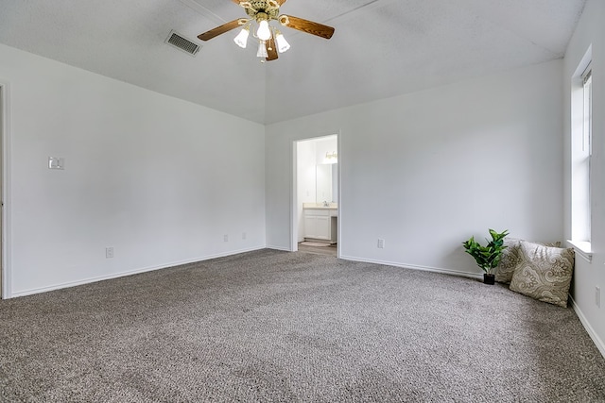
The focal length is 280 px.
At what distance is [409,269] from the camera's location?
3.72 meters

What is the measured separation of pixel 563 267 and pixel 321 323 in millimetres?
2154

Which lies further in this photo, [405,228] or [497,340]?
[405,228]

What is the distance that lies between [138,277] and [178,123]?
2.13 metres

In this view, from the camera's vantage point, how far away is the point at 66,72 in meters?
3.00

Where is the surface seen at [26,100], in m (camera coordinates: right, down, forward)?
(-2.69, -0.99, 2.76)

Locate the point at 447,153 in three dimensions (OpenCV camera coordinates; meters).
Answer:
(1.81, -0.60, 3.52)

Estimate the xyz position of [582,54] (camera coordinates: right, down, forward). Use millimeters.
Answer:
(2228, -1172, 2242)

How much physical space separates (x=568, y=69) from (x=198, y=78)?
13.3ft

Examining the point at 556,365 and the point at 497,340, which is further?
the point at 497,340

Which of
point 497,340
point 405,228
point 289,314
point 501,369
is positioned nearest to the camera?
point 501,369

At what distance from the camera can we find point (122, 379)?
4.72 feet

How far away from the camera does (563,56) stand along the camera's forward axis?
2.83 metres

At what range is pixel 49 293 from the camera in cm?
280

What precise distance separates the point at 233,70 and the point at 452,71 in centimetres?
273

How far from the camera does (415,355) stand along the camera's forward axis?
1.67 metres

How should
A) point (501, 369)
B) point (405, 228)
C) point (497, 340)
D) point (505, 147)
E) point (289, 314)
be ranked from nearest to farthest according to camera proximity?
point (501, 369) → point (497, 340) → point (289, 314) → point (505, 147) → point (405, 228)

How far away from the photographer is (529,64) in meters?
3.01

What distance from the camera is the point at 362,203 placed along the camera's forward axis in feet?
13.7

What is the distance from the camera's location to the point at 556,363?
157cm

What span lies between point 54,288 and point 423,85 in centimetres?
479

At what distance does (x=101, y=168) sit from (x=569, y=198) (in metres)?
4.87
